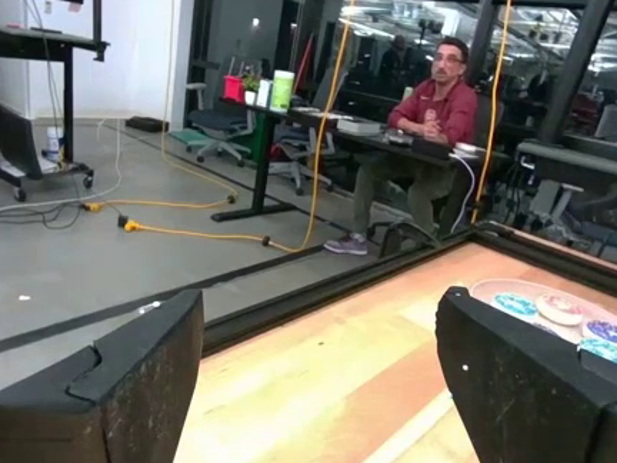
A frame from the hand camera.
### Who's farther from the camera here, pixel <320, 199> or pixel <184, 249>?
Pixel <320, 199> is the more distant one.

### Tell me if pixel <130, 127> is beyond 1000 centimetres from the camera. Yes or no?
no

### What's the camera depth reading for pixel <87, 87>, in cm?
The depth is 352 centimetres.

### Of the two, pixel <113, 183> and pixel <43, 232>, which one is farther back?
Pixel <113, 183> is the more distant one.

